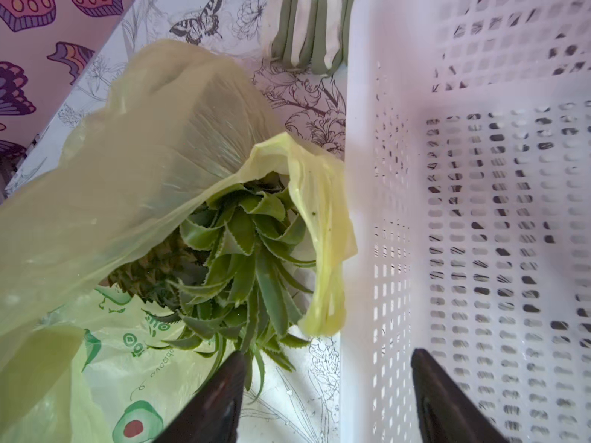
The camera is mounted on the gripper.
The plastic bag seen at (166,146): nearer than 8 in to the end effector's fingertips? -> Yes.
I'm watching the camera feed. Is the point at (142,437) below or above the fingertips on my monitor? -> Below.
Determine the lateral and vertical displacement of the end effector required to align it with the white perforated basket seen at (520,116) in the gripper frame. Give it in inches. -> 6.1 in to the right, 2.6 in up.
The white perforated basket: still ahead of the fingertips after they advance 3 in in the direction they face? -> Yes.
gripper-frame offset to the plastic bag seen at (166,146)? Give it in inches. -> 3.7 in to the left, 2.3 in up, 3.3 in forward.
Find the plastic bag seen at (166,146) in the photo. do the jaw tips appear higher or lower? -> Lower.
